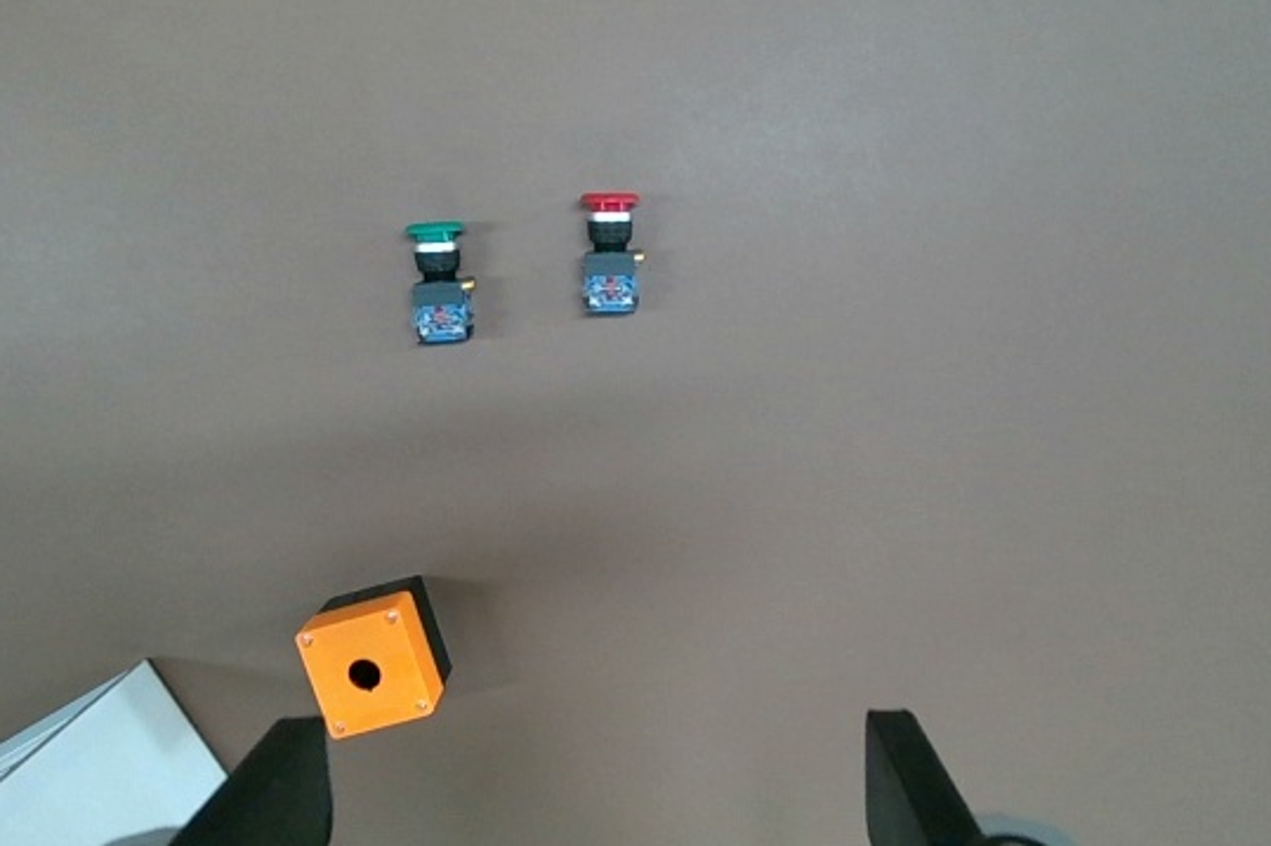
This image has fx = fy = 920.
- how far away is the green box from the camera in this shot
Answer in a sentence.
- No green box in view, so I can't say.
